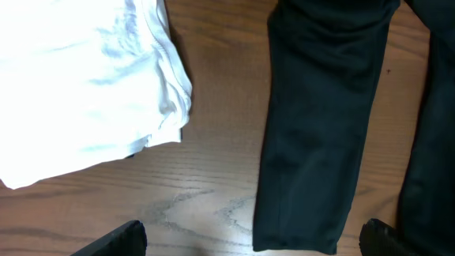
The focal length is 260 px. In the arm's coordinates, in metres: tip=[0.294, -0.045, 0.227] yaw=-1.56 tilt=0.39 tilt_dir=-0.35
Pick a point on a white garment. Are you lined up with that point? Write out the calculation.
White garment: pixel (95, 85)
Spot straight below the gripper: (227, 150)
Offset right in the picture ≈ -0.125 m
Offset up in the picture ≈ 0.071 m
Picture right, in the arm's axes = (cos(yaw), sin(yaw)) = (cos(-1.56), sin(-1.56)) = (0.011, -1.000)
Picture up, in the arm's axes = (-sin(yaw), cos(yaw)) = (1.000, 0.011)
Move = offset right * picture right + offset up * picture up = -0.125 * (0.011, -1.000) + 0.071 * (1.000, 0.011) = (0.070, 0.126) m
New position = tip + move = (0.294, -0.045) + (0.070, 0.126) = (0.364, 0.081) m
Length of the move = sqrt(0.070^2 + 0.126^2) = 0.144 m
Lined up (within 0.02 m)? 0.144 >= 0.02, so no
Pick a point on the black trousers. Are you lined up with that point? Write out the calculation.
Black trousers: pixel (327, 32)
Spot straight below the gripper: (227, 150)
Offset right in the picture ≈ 0.124 m
Offset up in the picture ≈ 0.151 m
Picture right, in the arm's axes = (cos(yaw), sin(yaw)) = (cos(-1.56), sin(-1.56)) = (0.011, -1.000)
Picture up, in the arm's axes = (-sin(yaw), cos(yaw)) = (1.000, 0.011)
Move = offset right * picture right + offset up * picture up = 0.124 * (0.011, -1.000) + 0.151 * (1.000, 0.011) = (0.152, -0.122) m
New position = tip + move = (0.294, -0.045) + (0.152, -0.122) = (0.446, -0.167) m
Length of the move = sqrt(0.152^2 + (-0.122)^2) = 0.195 m
Lined up (within 0.02 m)? 0.195 >= 0.02, so no
